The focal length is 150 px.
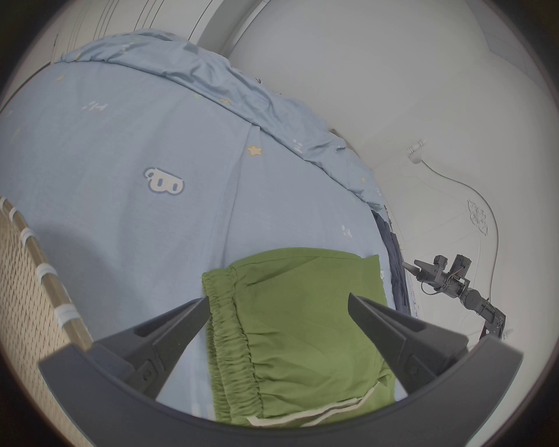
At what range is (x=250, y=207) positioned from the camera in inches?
8.54

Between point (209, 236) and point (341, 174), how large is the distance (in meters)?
0.513

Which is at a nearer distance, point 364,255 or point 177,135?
point 177,135

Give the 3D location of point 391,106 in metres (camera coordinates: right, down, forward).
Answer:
(1.095, -1.145, 1.021)

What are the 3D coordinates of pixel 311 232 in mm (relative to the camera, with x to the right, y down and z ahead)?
(61, 16, 282)

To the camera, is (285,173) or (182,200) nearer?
(182,200)

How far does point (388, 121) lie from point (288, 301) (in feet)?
6.152

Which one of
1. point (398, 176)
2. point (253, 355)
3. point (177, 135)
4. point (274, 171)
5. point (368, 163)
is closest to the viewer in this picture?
point (253, 355)

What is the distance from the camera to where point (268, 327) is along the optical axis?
135 millimetres

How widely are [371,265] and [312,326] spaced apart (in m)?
0.286

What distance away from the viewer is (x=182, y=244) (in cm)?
13.7

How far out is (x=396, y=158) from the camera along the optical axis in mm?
984

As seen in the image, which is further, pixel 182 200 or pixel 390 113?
pixel 390 113

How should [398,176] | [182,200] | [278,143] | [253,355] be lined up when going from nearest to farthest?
1. [253,355]
2. [182,200]
3. [278,143]
4. [398,176]

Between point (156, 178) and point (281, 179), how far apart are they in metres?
0.219

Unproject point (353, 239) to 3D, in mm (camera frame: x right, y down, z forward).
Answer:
(204, 43, 392)

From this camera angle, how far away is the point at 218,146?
0.231m

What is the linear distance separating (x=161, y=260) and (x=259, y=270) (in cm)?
10.3

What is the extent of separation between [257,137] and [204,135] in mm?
139

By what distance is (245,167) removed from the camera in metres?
0.250

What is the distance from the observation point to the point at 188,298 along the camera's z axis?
0.119 meters

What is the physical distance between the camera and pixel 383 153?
3.806 ft

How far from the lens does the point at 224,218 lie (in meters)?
0.182
